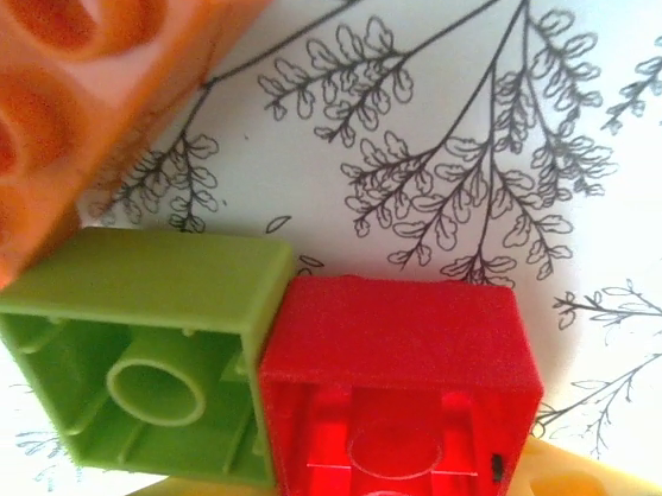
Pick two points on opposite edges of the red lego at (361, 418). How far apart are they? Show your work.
Physical size ≈ 3.3 cm
Endpoints: (268, 418), (531, 418)
Apparent size = 531 - 268 = 263 px
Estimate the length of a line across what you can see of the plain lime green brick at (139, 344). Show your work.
Physical size ≈ 3.5 cm
Endpoints: (128, 470), (150, 232)
Apparent size = √((150 - 128)² + (470 - 232)²) = 239 px
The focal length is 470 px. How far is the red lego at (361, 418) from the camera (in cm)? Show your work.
Distance = focal length · physical size / apparent size = 470 · 3.3 / 263 = 5.9 cm
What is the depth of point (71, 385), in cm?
6.4
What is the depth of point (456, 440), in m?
0.071
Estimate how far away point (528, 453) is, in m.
0.078
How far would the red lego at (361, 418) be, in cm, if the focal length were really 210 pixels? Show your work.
Distance = focal length · physical size / apparent size = 210 · 3.3 / 263 = 2.6 cm
